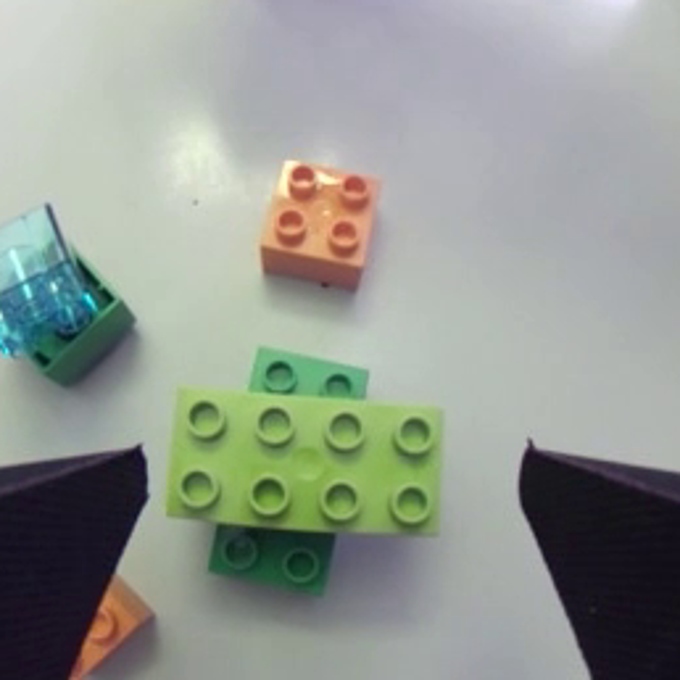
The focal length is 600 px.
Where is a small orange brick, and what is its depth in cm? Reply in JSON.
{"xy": [117, 631], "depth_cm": 13.5}
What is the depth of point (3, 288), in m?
0.129
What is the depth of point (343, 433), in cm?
13.5
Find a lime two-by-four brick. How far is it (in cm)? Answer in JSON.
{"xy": [301, 459], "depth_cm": 13.2}
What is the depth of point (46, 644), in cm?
6.4
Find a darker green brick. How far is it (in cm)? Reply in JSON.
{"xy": [293, 557], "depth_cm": 14.6}
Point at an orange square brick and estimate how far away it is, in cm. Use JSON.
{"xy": [320, 222], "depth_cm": 17.6}
